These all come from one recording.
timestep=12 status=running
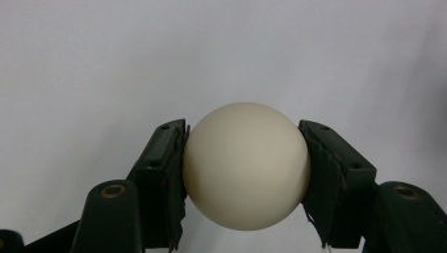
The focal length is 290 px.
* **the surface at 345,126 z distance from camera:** 20 cm
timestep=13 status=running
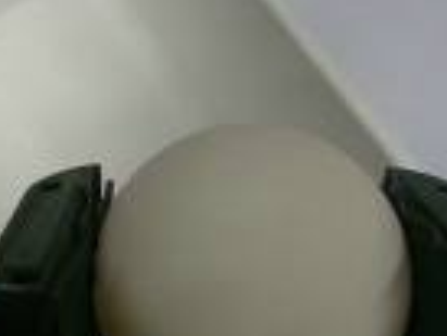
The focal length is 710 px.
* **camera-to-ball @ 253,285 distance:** 8 cm
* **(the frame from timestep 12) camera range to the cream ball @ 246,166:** 7 cm
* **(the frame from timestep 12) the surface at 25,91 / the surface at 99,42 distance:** 6 cm
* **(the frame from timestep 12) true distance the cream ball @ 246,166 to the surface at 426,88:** 20 cm
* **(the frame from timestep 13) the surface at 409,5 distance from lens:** 25 cm
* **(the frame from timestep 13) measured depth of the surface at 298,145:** 10 cm
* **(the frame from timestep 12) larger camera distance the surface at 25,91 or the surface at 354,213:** The surface at 25,91
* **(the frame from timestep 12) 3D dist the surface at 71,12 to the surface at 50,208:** 15 cm
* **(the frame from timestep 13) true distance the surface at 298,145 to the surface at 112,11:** 17 cm
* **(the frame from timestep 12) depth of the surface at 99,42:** 22 cm
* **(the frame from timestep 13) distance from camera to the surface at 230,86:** 24 cm
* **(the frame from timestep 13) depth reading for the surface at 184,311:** 8 cm
